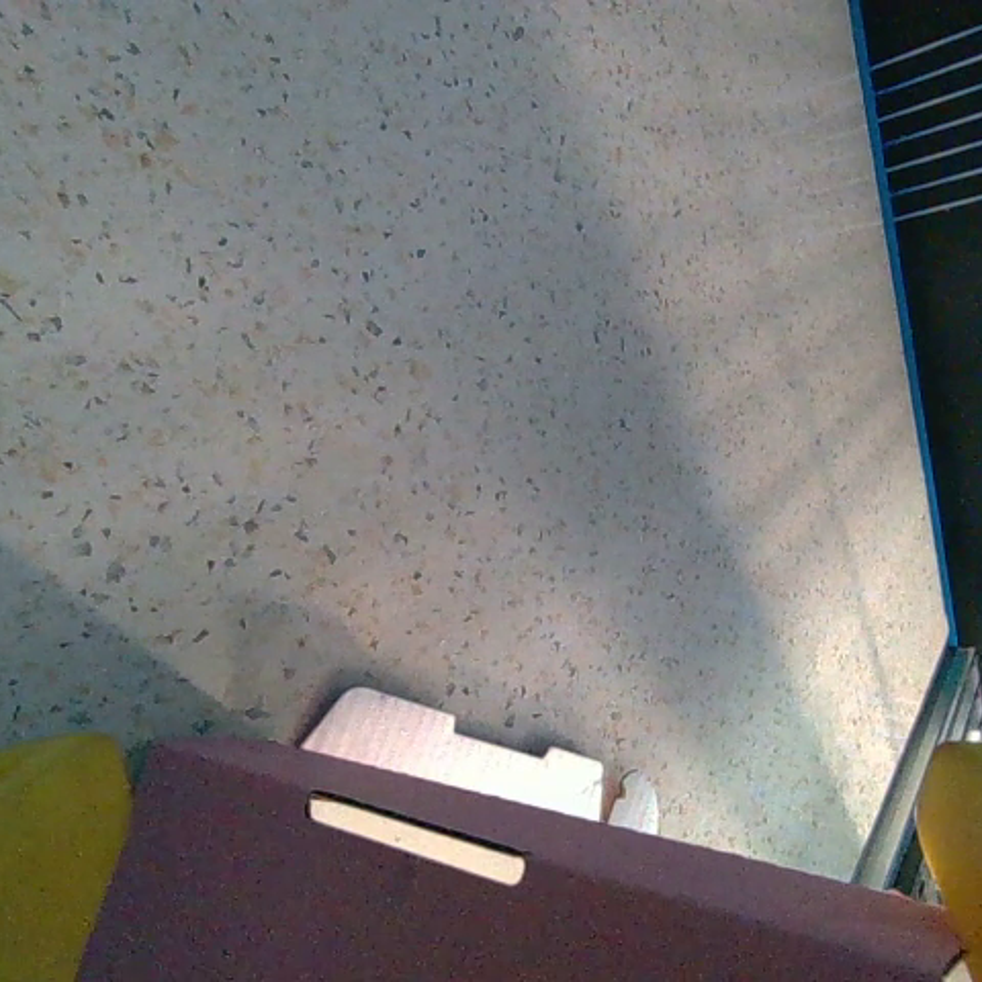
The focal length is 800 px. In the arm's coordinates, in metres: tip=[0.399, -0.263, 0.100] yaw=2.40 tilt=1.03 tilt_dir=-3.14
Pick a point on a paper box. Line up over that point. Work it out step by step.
Paper box: at (465, 901)
Spot straight below the gripper: (159, 714)
Error right in the image ≈ 0.001 m
Error up in the image ≈ -0.016 m
Image right, in the arm's axes = (cos(yaw), sin(yaw)) = (cos(2.40), sin(2.40)) = (-0.737, 0.675)
Image up, in the arm's axes = (-sin(yaw), cos(yaw)) = (-0.675, -0.737)
Move = error right × image right + error up × image up = 0.001 × (-0.737, 0.675) + (-0.016) × (-0.675, -0.737) = (0.010, 0.012) m
Goal = tip + move = (0.399, -0.263) + (0.010, 0.012) = (0.409, -0.251) m
Distance to move = √(0.010² + 0.012²) = 0.016 m
Already lined up (within 0.02 m)? 0.016 < 0.02, so yes
